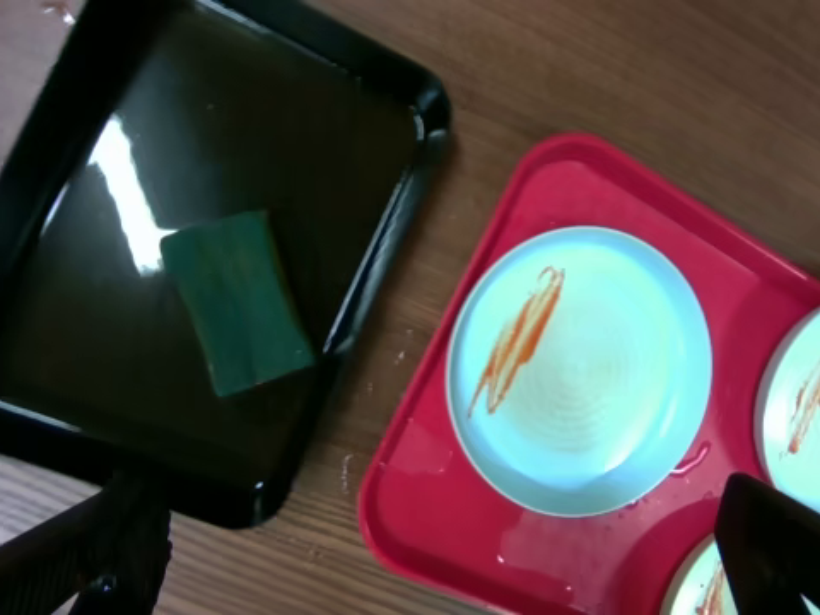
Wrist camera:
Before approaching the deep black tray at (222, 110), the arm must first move 12.6 centimeters to the left and 3.5 centimeters up.
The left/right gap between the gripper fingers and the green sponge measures 11.4 centimeters to the left.
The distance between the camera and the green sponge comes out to 29.0 centimeters.
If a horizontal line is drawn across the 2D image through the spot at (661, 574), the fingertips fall above it.
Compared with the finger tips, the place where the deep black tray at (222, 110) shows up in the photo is higher.
